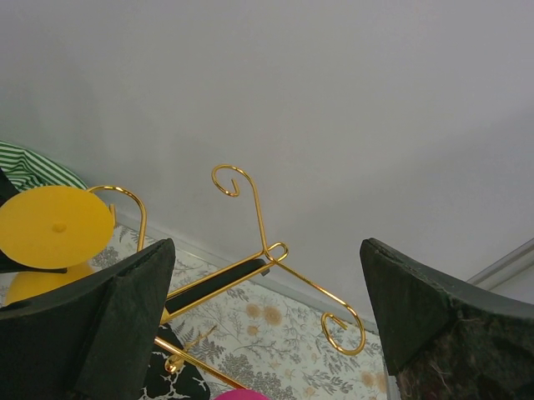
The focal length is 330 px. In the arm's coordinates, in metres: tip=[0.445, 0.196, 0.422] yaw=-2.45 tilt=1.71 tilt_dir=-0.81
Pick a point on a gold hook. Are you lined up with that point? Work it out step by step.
Gold hook: pixel (227, 192)
Spot straight below the gripper: below the image
Gap right in the image ≈ 0.034 m
Gap up in the image ≈ 0.326 m
Image right, in the arm's axes = (cos(yaw), sin(yaw)) = (cos(-2.45), sin(-2.45)) = (-0.770, -0.638)
Image up, in the arm's axes = (-sin(yaw), cos(yaw)) = (0.638, -0.770)
Move = gap right * image right + gap up * image up = 0.034 * (-0.770, -0.638) + 0.326 * (0.638, -0.770) = (0.182, -0.273) m
New position = tip + move = (0.445, 0.196) + (0.182, -0.273) = (0.627, -0.077) m
Length of the move = sqrt(0.182^2 + (-0.273)^2) = 0.328 m
Lined up (within 0.02 m)? 0.328 >= 0.02, so no
